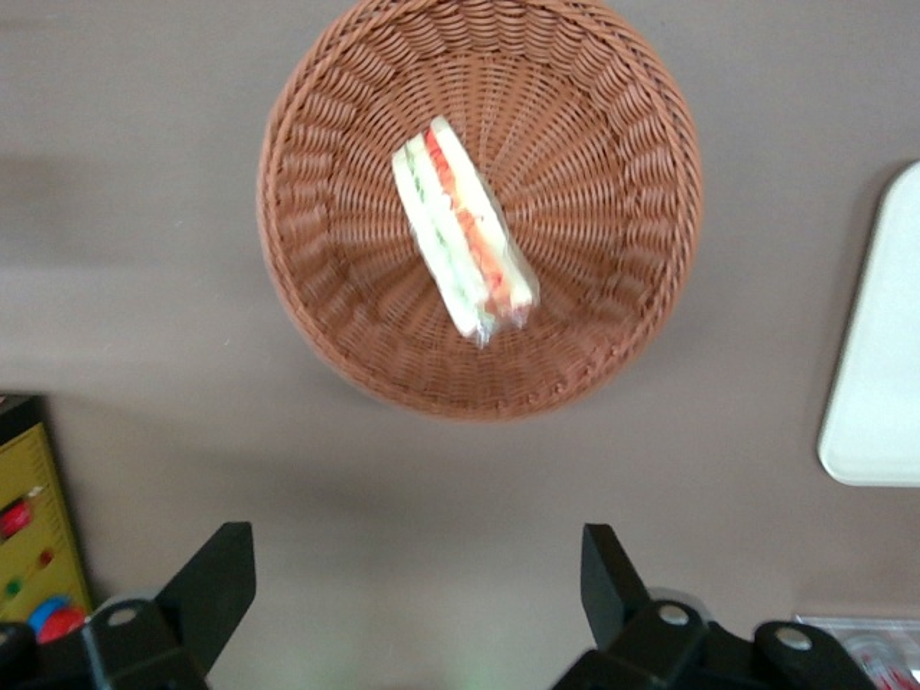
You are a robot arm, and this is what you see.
<question>In the frame, are the jaws right or left of the sandwich?</question>
<answer>left</answer>
<question>Which way, right or left, must a person slide the basket @ [345, 345] in this image to put it in line with the gripper?</question>
<answer>right</answer>
<question>Which direction on screen, down or up, brings the sandwich to the basket @ [345, 345]?</question>
<answer>down</answer>
